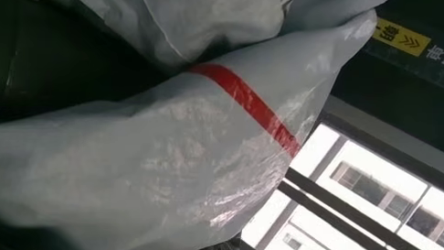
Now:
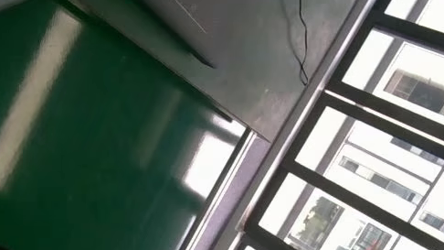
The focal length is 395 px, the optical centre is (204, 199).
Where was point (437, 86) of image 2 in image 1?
[377, 182]
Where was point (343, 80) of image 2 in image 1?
[291, 166]
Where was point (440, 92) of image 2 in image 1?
[380, 187]
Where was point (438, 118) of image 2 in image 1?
[374, 212]
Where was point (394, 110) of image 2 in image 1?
[334, 200]
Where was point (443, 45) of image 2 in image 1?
[382, 146]
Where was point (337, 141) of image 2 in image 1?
[280, 221]
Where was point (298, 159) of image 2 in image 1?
[241, 233]
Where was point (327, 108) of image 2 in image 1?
[274, 187]
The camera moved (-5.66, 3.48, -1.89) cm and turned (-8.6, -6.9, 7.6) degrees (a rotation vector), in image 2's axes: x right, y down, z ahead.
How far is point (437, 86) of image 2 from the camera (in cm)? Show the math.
Match in image 1: (377, 182)
Lens distortion: small
Corrected for the turn = (377, 182) rotated by (8.6, 6.9, -7.6) degrees = (434, 90)
Disparity in y = 90 - 86 = 4 px, too small to triangulate
Depth by eye: about 221.6 cm
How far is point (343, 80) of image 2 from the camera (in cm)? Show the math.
Match in image 1: (291, 166)
Lens distortion: small
Corrected for the turn = (291, 166) rotated by (8.6, 6.9, -7.6) degrees = (336, 88)
Disparity in y = 88 - 80 = 8 px, too small to triangulate
Depth by eye: about 240.0 cm
